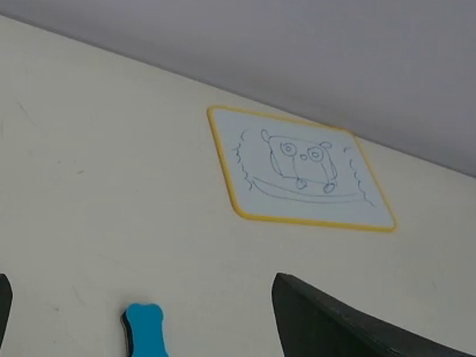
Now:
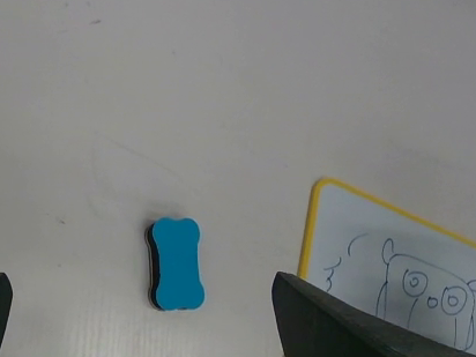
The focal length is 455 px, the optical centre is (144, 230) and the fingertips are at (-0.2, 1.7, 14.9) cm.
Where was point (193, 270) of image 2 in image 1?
[159, 342]
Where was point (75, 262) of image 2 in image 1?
[67, 340]
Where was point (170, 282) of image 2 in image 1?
[142, 350]
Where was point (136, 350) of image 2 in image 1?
out of view
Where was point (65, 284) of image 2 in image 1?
out of view
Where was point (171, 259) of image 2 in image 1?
[142, 333]
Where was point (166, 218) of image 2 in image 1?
[136, 304]
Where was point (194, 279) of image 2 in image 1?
[161, 348]
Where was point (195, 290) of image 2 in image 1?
out of view
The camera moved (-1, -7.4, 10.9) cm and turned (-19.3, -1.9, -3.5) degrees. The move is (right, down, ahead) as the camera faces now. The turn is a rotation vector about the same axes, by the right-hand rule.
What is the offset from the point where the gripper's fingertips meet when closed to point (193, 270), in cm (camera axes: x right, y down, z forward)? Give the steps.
Same point in image 1: (159, 342)
Lens distortion: small
Corrected for the turn = (159, 342) rotated by (19.3, 1.9, 3.5) degrees = (172, 188)
Parallax in y = 188 - 270 = -82 px
Pixels from centre = 188 - 230 = -42 px
Depth = (focal length × move down - pixels from centre × move ahead) / parallax = (455 × (-7.4) - (-42) × 10.9) / (-82) = (-3367 - (-457.8)) / (-82) = -2909.2 / (-82) = 35.5 cm
Right of the camera = (x - centre x) × depth / focal length = (193 - 144) × 35.5 / 455 = 3.8 cm
Down from the camera = (y - centre y) × depth / focal length = (270 - 230) × 35.5 / 455 = 3.1 cm
From the fingertips = (right, down, depth) - fingertips = (3.8, 3.1, 35.5) - (-0.2, 1.7, 14.9) = (4.0, 1.4, 20.6) cm
Is that point where the fingertips would close? no
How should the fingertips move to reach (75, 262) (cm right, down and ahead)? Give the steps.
Same point in image 1: (67, 340)
Lens distortion: small
Corrected for the turn = (67, 340) rotated by (19.3, 1.9, 3.5) degrees = (82, 180)
Parallax in y = 180 - 262 = -82 px
Pixels from centre = 180 - 230 = -50 px
Depth = (focal length × move down - pixels from centre × move ahead) / parallax = (455 × (-7.4) - (-50) × 10.9) / (-82) = (-3367 - (-545)) / (-82) = -2822 / (-82) = 34.4 cm
Right of the camera = (x - centre x) × depth / focal length = (75 - 144) × 34.4 / 455 = -5.2 cm
Down from the camera = (y - centre y) × depth / focal length = (262 - 230) × 34.4 / 455 = 2.4 cm
From the fingertips = (right, down, depth) - fingertips = (-5.2, 2.4, 34.4) - (-0.2, 1.7, 14.9) = (-5.0, 0.7, 19.5) cm
Is that point where the fingertips would close? no
